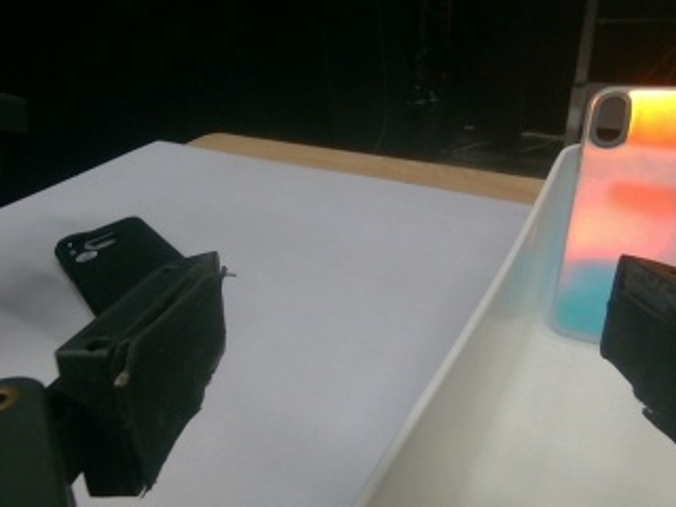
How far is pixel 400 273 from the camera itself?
343 millimetres

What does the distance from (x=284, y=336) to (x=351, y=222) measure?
14.7 cm

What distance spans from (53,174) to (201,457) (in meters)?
1.149

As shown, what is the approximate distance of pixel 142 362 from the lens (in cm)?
6.7

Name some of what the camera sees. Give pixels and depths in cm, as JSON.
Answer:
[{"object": "iridescent orange-and-teal phone case", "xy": [649, 212], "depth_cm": 24.5}, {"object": "long white plastic tray", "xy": [470, 370], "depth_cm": 16.2}]

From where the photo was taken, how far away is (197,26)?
144.9cm

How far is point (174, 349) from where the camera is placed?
75mm

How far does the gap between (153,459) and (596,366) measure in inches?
9.65

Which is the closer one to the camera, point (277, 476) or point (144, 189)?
point (277, 476)

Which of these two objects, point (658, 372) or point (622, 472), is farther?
point (622, 472)

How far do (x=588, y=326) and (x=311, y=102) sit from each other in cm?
145.9

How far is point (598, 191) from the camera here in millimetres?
254

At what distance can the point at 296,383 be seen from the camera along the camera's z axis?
0.269 meters

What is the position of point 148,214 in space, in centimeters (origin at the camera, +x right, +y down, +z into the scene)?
(-19.0, -4.0, 47.6)

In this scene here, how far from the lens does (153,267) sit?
1.221 ft

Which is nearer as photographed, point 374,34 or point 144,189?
point 144,189

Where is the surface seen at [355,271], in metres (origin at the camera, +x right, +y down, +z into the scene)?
(0.014, 0.014, 0.351)

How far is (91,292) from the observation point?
1.158 feet
